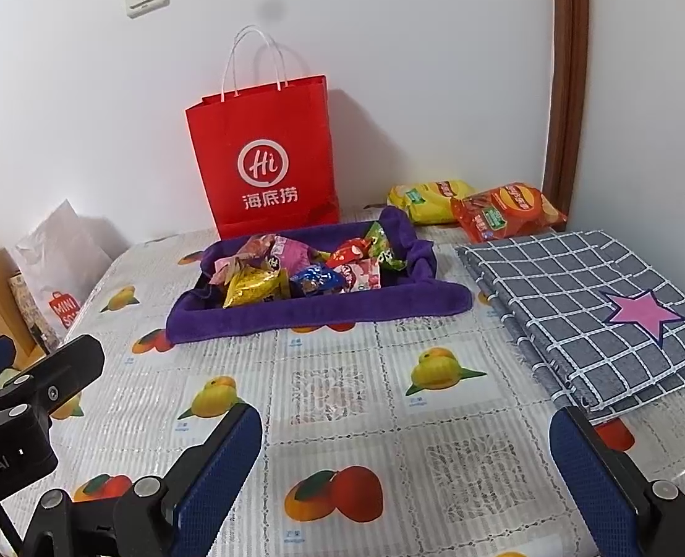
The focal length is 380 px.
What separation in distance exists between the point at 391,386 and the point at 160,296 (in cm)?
42.6

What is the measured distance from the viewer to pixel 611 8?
0.426 metres

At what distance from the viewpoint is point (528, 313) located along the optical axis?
1.280 feet

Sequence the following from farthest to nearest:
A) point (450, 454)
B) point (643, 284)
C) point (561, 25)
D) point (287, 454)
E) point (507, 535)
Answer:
point (561, 25), point (643, 284), point (287, 454), point (450, 454), point (507, 535)

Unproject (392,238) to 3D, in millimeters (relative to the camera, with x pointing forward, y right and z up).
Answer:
(619, 81, 66)

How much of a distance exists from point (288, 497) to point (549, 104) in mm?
833

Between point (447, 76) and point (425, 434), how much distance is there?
0.634m

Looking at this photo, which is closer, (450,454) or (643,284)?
(450,454)

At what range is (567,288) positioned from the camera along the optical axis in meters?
0.430

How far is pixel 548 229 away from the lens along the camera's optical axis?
0.625 m

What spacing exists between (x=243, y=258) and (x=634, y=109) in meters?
0.668

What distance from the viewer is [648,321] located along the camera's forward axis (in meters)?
0.343

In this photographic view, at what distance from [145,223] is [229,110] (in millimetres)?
373

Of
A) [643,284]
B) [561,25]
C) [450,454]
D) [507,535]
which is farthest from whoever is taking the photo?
[561,25]

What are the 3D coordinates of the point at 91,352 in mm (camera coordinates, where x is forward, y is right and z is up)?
(132, -107, -28)

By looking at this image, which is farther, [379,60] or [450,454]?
[379,60]

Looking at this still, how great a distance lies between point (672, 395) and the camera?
0.916 feet

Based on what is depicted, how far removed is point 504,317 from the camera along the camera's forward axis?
1.377 feet

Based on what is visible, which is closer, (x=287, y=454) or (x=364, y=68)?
(x=287, y=454)

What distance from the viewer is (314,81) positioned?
61.6 cm

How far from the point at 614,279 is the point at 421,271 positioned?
28.0 cm

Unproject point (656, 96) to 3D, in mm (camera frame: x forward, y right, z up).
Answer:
(397, 475, 306)

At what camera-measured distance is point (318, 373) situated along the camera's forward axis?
1.334 feet
